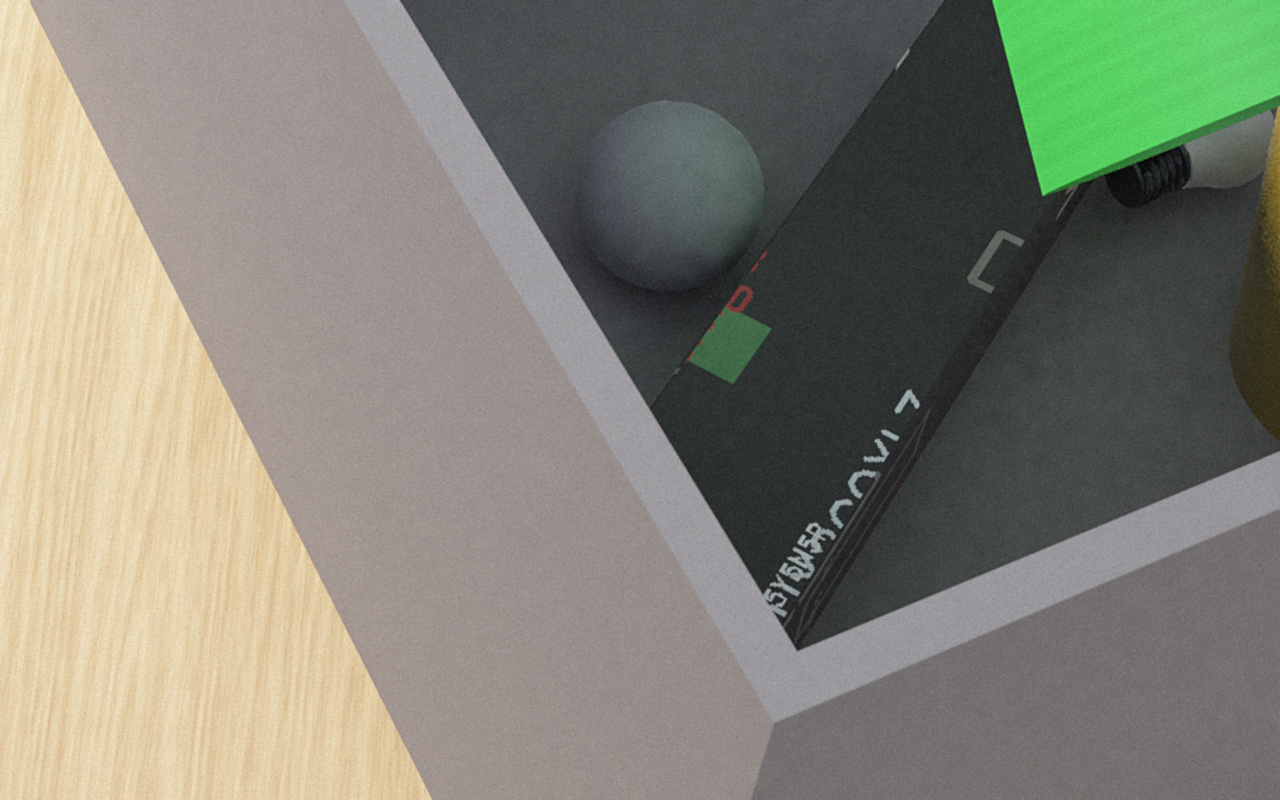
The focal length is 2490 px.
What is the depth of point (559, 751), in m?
0.372
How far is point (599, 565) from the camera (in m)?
0.325
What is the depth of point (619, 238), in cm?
50.9
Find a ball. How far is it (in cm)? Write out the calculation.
Position in the image: (669, 196)
Edge pixels: (670, 101), (670, 290)
Span in the image = 290 - 101 = 189 px
True span ≈ 3.9 cm
Depth = focal length × true span / span in the image = 2490 × 3.9 / 189 = 51.4 cm
